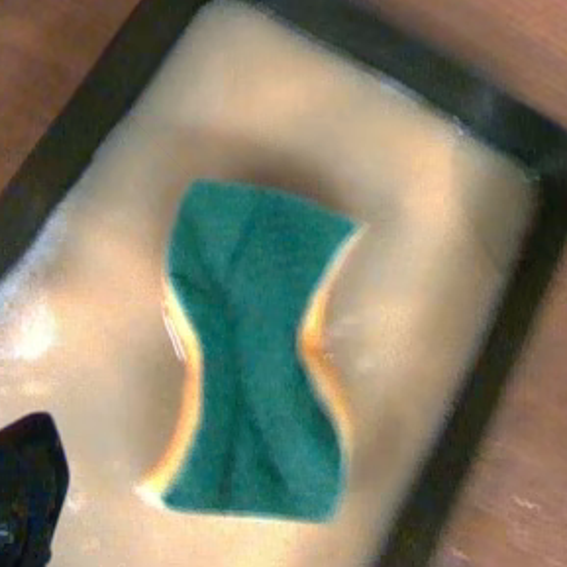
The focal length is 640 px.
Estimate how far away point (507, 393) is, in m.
0.233
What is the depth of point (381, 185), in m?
0.280
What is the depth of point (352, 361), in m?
0.261
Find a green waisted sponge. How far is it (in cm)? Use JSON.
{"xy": [252, 462], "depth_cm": 21.7}
